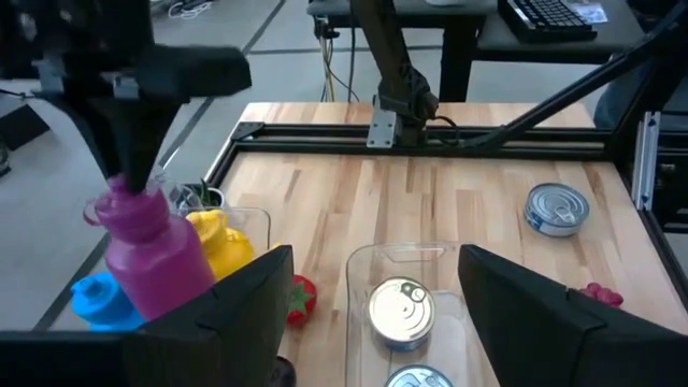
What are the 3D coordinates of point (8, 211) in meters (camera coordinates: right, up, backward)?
(-2.006, -0.085, -2.040)

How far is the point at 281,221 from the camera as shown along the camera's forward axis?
23.94 inches

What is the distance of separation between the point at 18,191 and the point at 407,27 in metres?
2.597

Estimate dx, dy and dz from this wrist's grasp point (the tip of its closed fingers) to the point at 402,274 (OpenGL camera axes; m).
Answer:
(0.072, -0.096, -0.405)

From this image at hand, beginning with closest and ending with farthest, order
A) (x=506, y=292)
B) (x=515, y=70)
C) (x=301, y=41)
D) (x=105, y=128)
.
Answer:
(x=506, y=292) < (x=105, y=128) < (x=515, y=70) < (x=301, y=41)

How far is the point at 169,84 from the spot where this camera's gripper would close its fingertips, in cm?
15.9

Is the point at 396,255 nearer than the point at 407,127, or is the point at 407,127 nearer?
the point at 396,255

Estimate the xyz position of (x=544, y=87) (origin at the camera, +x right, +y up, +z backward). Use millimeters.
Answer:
(1207, 668, -2108)

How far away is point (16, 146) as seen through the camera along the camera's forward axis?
2.515 metres

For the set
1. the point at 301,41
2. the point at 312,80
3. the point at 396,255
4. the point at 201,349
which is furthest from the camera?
the point at 301,41

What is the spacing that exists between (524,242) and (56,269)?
2.107m

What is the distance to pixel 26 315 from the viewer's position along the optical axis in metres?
1.555

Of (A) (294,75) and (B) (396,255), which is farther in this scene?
(A) (294,75)

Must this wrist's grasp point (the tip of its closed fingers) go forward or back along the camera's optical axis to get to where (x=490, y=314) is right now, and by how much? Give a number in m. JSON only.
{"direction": "back", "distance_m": 0.021}

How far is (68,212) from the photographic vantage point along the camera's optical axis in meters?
1.987

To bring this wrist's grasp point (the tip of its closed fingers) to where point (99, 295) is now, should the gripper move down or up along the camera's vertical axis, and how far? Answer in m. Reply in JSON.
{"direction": "down", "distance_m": 0.075}

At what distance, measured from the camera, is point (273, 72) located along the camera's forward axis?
2.865 metres

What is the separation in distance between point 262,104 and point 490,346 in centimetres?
86.3

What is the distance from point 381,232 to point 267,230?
0.193 metres

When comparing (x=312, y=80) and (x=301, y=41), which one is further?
(x=301, y=41)

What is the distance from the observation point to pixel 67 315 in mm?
1530

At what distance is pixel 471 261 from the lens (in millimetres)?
99

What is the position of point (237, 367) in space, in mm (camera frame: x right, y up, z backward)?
(-21, -32, -65)

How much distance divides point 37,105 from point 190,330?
388.7cm

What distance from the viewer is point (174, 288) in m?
0.294

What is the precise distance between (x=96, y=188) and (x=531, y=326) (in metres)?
2.567

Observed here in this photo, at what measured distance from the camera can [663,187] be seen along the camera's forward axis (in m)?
0.619
